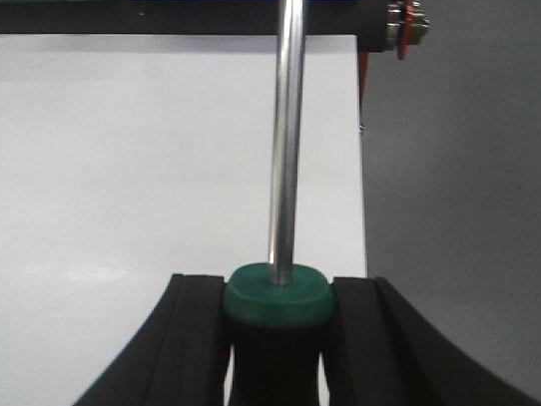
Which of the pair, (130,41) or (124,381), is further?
(130,41)

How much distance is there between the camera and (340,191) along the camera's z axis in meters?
0.64

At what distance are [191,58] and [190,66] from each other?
2.5cm

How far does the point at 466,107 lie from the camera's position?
74.09 inches

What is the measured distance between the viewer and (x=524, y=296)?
1.33 m

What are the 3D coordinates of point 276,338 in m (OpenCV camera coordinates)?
(0.001, 0.028, 0.104)

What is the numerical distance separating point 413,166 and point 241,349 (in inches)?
65.20

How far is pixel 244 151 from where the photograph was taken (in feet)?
2.31

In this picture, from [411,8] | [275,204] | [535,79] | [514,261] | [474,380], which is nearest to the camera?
[474,380]

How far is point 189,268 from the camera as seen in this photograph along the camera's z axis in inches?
22.45

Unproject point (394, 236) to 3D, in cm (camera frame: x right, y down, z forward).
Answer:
(36.7, 10.0, 146.2)

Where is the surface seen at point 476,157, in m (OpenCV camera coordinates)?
(0.713, -0.159, 1.700)

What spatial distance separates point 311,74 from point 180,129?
0.787 feet

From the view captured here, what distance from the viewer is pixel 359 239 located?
1.919 feet

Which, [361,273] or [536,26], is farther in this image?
[536,26]

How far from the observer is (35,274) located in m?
0.58

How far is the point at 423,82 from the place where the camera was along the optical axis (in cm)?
200.6

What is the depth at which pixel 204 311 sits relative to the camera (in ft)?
0.32

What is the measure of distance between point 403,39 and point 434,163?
0.91 metres

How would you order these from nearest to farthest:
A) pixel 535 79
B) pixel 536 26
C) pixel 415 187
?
pixel 415 187, pixel 535 79, pixel 536 26

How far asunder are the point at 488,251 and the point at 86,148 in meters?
1.16

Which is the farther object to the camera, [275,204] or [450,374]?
[275,204]

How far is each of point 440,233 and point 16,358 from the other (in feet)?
4.03
